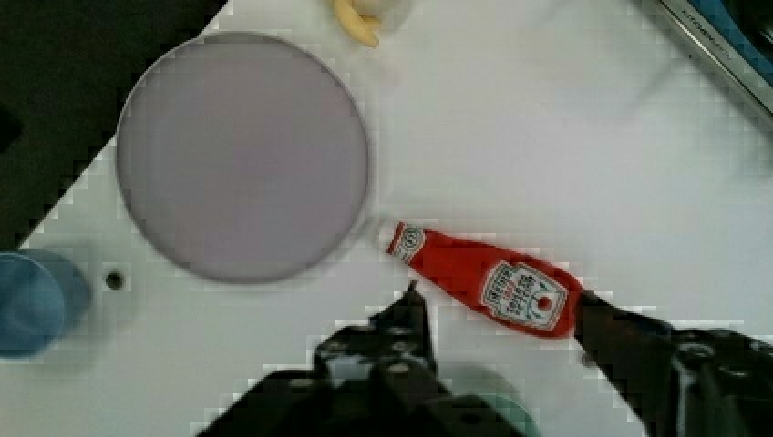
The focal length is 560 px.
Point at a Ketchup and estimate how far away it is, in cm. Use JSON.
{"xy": [484, 281], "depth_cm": 52.9}
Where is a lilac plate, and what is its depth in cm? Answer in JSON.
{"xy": [241, 155], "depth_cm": 55.1}
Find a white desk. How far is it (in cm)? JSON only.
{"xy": [547, 137], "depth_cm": 56.8}
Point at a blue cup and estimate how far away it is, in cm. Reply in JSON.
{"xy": [31, 301], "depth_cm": 54.0}
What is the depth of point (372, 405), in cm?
10.3
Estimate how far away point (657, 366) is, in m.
0.13
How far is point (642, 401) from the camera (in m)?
0.14
